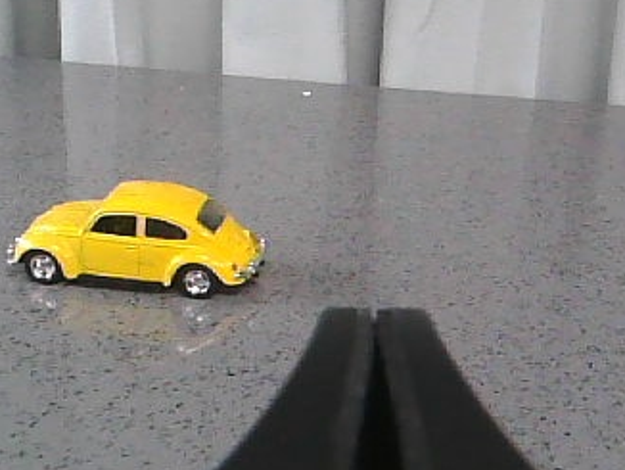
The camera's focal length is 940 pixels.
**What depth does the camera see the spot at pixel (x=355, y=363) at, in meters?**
0.098 m.

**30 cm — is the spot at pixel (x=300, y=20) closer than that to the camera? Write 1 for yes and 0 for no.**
0

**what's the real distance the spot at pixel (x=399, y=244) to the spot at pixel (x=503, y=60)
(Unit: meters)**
0.305 m.

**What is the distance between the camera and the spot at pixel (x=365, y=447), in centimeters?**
9.4 cm.

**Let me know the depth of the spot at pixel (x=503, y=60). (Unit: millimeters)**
731 mm.

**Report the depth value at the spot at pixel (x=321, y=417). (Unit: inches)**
3.5 in.

